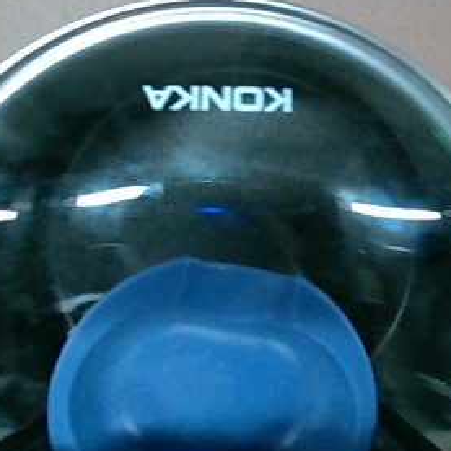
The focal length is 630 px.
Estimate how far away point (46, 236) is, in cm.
17.5
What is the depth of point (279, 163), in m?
0.18
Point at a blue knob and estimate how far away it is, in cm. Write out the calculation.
Pixel: (212, 389)
Edge pixels: (49, 392), (375, 392)
Apparent size = 375 - 49 = 326 px
Real size: about 6.5 cm
Depth = focal length * real size / apparent size = 630 * 6.5 / 326 = 12.6 cm
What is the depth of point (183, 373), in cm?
12.9
